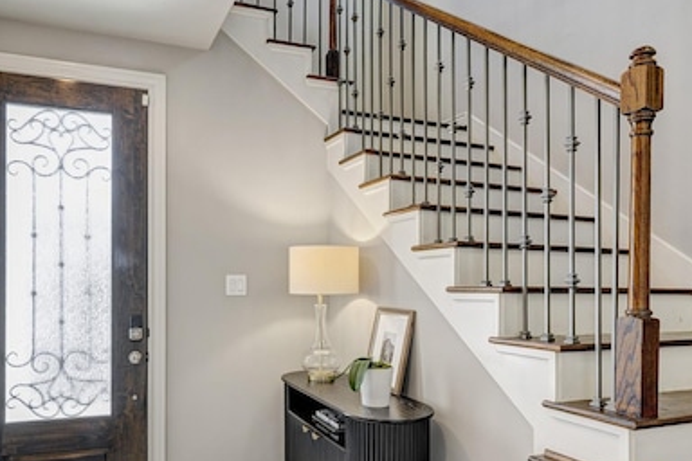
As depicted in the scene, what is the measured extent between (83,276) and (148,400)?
2.43 feet

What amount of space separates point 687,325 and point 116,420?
2.71 meters

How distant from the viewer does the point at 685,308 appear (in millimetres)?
2463

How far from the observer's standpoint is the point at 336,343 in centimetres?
326

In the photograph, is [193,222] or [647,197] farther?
[193,222]

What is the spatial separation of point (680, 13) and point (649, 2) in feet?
0.57

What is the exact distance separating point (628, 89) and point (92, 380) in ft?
8.53

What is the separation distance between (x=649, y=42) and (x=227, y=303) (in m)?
2.41

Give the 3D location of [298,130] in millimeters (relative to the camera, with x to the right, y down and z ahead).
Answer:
(-295, -576, 3364)

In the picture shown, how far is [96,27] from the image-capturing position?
2.89 m

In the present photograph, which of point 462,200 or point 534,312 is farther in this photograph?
point 462,200

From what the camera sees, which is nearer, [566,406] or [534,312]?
[566,406]

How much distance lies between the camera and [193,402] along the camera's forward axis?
2944 millimetres

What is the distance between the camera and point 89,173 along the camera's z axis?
2.83 m

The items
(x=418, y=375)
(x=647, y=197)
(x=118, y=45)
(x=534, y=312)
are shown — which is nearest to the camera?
(x=647, y=197)

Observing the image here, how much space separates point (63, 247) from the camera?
8.94ft

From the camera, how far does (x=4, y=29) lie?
2.75 m

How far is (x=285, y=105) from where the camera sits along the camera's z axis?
3359mm

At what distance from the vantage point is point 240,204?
3.18m

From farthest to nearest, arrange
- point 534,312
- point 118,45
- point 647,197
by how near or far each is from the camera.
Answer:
point 118,45
point 534,312
point 647,197

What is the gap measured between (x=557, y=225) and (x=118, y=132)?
2.25 m

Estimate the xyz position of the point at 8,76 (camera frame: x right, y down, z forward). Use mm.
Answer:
(-1674, -756, 2718)

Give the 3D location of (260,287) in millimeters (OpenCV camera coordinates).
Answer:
(-501, 333, 3178)
